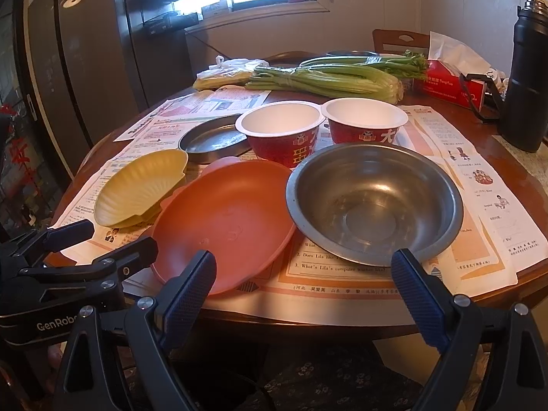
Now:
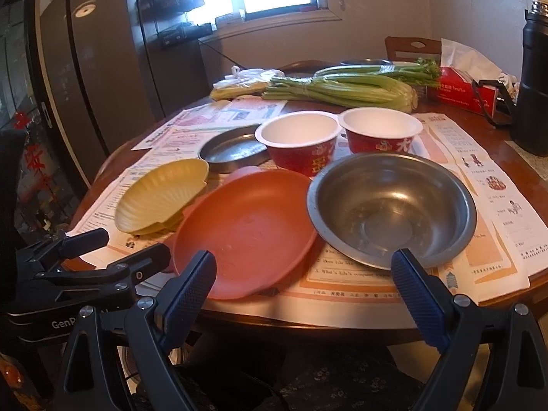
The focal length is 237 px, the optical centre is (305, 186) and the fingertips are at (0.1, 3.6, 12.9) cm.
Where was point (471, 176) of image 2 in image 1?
[457, 169]
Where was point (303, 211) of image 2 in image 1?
[282, 204]
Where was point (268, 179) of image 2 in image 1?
[248, 170]
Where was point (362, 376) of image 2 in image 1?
[346, 371]
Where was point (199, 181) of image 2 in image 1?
[178, 172]
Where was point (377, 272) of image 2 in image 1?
[359, 267]
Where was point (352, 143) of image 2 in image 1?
[335, 134]
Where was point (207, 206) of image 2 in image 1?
[185, 198]
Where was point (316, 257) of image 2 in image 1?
[295, 251]
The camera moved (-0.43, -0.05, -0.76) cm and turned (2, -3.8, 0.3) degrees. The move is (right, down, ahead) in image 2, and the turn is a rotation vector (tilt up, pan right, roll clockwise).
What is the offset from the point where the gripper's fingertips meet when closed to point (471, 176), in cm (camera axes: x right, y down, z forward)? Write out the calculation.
In image 1: (457, 169)
Lens distortion: too large to triangulate
Estimated depth ≈ 25.4 cm
Right of the camera ≈ 21.7 cm
Down from the camera ≈ -1.3 cm
From the fingertips = (right, down, depth) - fingertips = (21.7, -1.3, 25.4) - (0.1, 3.6, 12.9) = (21.6, -4.9, 12.5) cm
Between the fingers? no
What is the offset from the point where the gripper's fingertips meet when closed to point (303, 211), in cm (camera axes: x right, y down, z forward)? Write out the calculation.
In image 1: (282, 204)
Lens distortion: small
Without the rotation = (282, 204) rotated by (-2, 3.8, -0.3) degrees = (298, 212)
Disparity in x = 298 - 303 = -5 px, too small to triangulate
Estimated depth ≈ 22.9 cm
Right of the camera = (x - centre x) · depth / focal length = (303 - 305) · 22.9 / 237 = -0.2 cm
Down from the camera = (y - centre y) · depth / focal length = (211 - 186) · 22.9 / 237 = 2.4 cm
From the fingertips = (right, down, depth) - fingertips = (-0.2, 2.4, 22.9) - (0.1, 3.6, 12.9) = (-0.3, -1.2, 10.0) cm
Between the fingers? no
